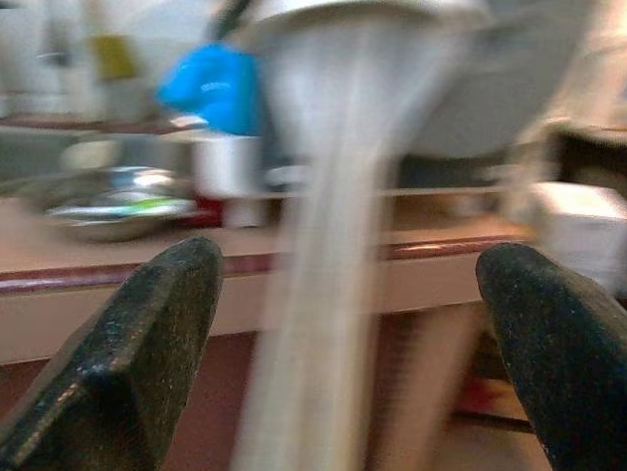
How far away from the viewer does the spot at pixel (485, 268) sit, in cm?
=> Around 9.9 centimetres.
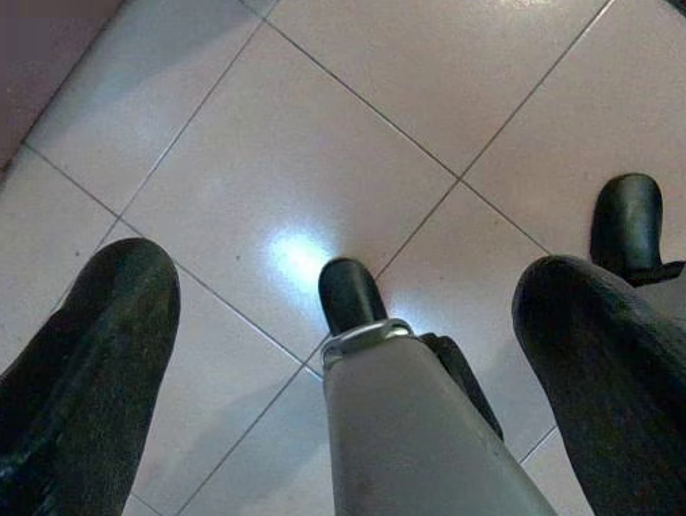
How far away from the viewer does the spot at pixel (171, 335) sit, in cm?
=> Around 9.9 centimetres.
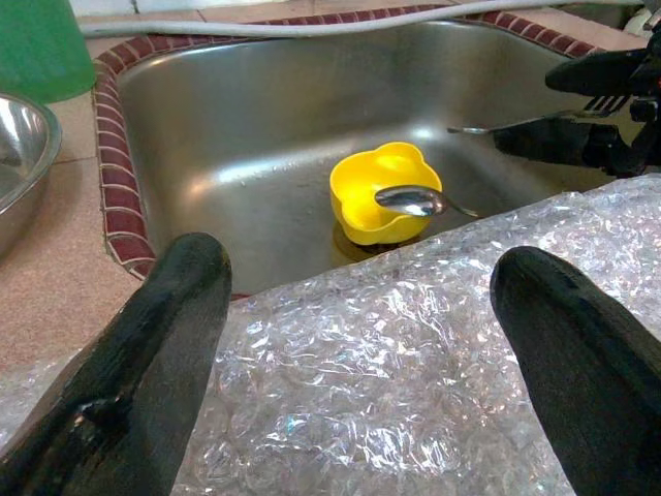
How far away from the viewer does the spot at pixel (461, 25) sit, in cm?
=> Around 45.0 centimetres.
